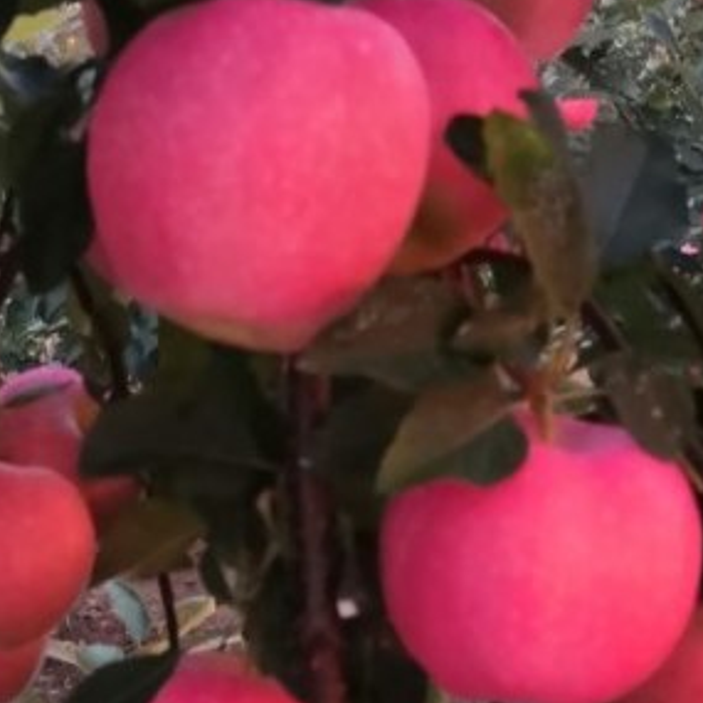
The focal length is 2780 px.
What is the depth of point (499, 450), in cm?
66.1
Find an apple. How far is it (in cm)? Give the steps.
Pixel: (257, 164)
Endpoints: (166, 314), (351, 8)
Size in pixels = sqrt((351 - 166)**2 + (314 - 8)**2) = 358 px
Real size ~ 8.3 cm
Depth = focal length * real size / size in pixels = 2780 * 8.3 / 358 = 64.5 cm
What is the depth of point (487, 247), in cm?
74.6
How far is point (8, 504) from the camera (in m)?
0.837
